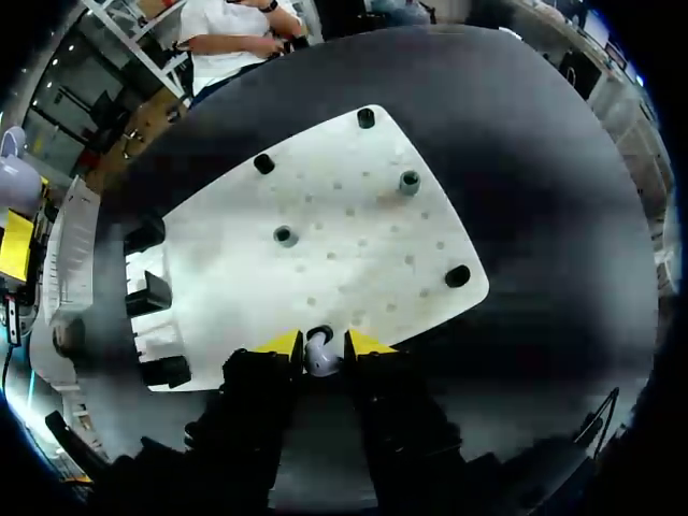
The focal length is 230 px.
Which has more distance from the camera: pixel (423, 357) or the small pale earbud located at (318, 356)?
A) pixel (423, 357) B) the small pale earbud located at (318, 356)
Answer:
A)
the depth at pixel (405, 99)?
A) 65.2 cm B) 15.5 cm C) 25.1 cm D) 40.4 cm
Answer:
B)
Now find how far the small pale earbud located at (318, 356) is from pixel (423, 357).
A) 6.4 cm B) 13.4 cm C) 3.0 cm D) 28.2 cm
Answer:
A)
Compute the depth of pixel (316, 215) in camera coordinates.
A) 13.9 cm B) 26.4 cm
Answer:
A)
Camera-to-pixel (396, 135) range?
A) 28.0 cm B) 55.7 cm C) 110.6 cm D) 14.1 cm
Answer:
D)
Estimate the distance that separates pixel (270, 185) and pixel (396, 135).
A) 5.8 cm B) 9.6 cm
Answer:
B)
